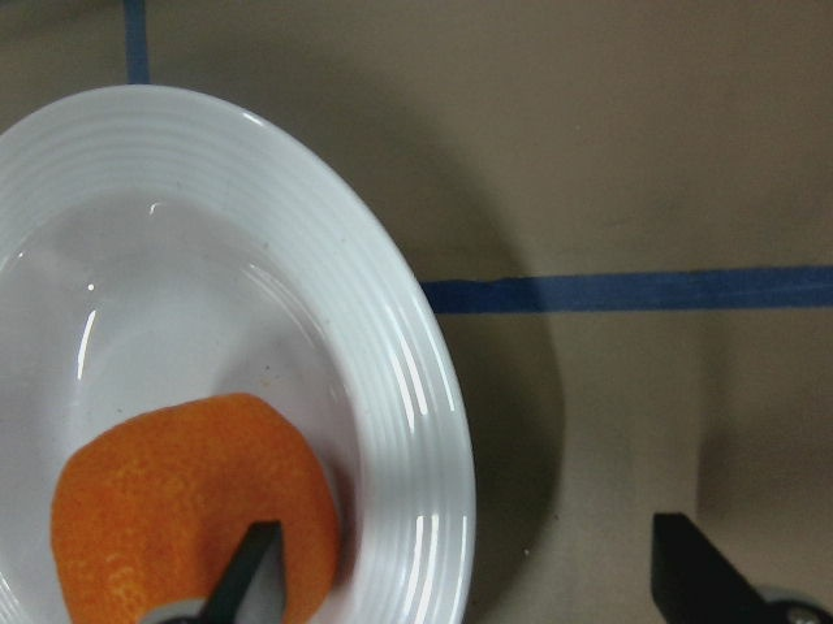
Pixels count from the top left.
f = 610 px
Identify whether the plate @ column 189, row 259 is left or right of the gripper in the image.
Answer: Left
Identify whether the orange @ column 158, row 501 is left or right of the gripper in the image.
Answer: Left
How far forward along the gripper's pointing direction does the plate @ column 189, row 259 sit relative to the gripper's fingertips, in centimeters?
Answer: 3.7 centimeters
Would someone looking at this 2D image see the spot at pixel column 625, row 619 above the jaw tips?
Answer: No
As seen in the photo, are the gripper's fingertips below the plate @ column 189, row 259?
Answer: Yes
